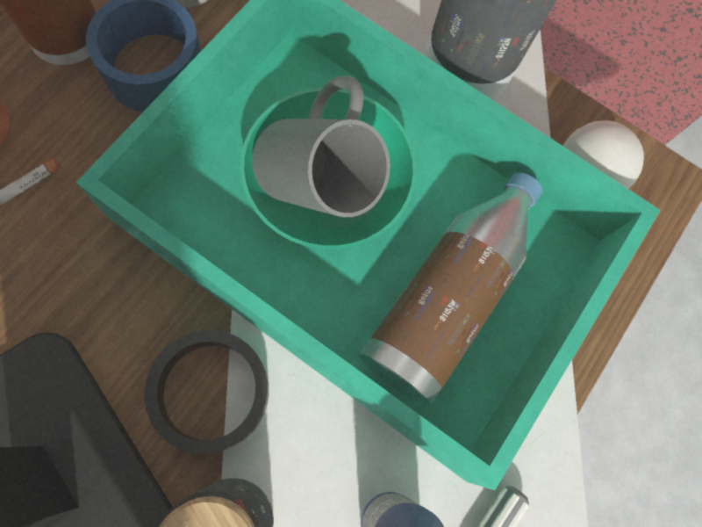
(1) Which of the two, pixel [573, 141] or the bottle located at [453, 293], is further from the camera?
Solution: Pixel [573, 141].
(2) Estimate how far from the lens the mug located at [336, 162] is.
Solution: About 52.0 centimeters.
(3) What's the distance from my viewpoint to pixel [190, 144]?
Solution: About 54.9 centimeters.
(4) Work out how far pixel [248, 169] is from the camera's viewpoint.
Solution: About 51.0 centimeters.
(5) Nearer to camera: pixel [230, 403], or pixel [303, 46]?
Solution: Pixel [230, 403].
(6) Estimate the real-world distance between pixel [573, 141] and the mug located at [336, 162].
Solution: About 20.9 centimeters.
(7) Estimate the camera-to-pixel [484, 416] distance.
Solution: About 50.1 centimeters.
